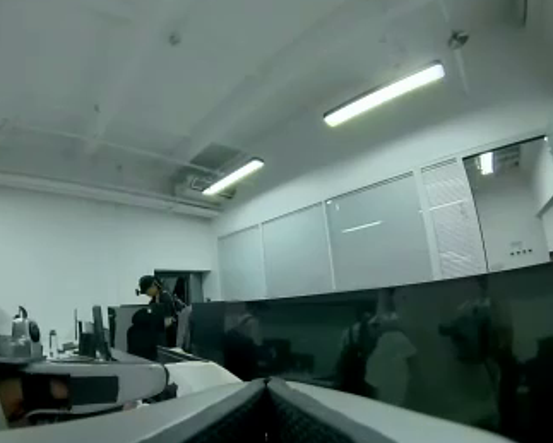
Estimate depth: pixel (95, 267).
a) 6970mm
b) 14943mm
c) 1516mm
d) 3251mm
d)
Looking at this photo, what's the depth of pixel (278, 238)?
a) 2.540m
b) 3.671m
b)
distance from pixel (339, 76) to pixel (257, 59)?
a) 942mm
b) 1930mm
a)
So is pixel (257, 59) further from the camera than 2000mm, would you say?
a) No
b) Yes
b)
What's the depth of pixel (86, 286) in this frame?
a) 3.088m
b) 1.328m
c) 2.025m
a)
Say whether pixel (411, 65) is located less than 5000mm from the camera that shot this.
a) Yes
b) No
a)
